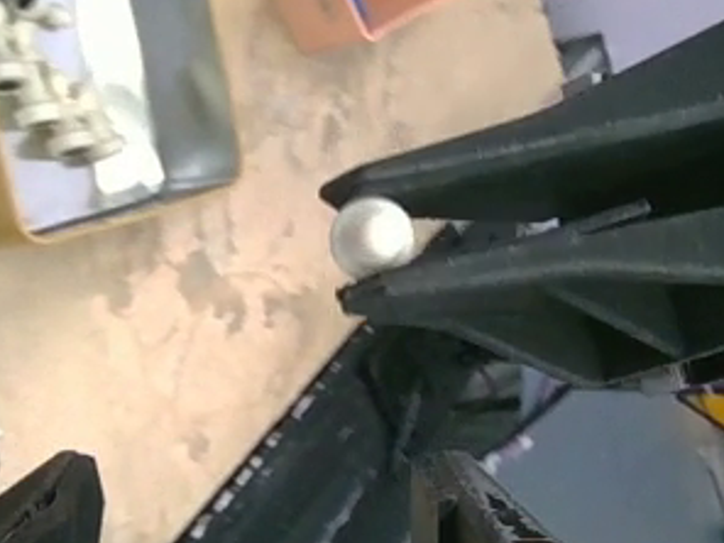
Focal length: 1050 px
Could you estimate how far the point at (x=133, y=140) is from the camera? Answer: 436 mm, roughly.
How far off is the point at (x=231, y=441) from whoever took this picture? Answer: The point at (x=231, y=441) sits about 486 mm away.
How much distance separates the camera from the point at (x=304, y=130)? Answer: 539 mm from the camera.
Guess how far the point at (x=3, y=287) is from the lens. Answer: Its depth is about 391 mm.
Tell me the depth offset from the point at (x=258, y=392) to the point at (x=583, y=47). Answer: The gap is 321 mm.
